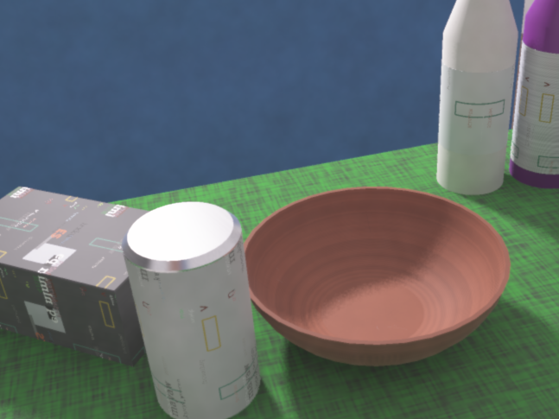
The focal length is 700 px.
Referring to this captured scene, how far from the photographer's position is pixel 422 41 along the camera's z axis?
1034 millimetres

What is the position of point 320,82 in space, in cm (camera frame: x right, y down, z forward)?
(6.1, -18.5, 102.9)

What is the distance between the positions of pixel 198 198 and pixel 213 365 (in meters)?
0.282

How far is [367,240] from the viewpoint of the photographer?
546mm

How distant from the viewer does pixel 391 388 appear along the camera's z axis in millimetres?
439

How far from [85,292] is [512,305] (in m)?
0.293

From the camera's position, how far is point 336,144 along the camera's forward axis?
108.7 cm

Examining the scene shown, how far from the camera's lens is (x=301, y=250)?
0.534 metres

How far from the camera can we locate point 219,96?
1003mm

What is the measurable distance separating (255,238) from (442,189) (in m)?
0.219

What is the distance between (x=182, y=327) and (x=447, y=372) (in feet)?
0.578

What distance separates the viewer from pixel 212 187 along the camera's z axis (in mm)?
677

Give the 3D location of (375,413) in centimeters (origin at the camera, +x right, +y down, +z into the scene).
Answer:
(5.8, 12.3, 42.3)

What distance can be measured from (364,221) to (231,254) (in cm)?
19.5

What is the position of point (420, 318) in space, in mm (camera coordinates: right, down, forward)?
(98, 75, 487)

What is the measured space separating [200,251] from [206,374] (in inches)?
3.11

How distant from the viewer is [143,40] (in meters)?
0.939

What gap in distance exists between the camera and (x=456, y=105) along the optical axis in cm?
59.2
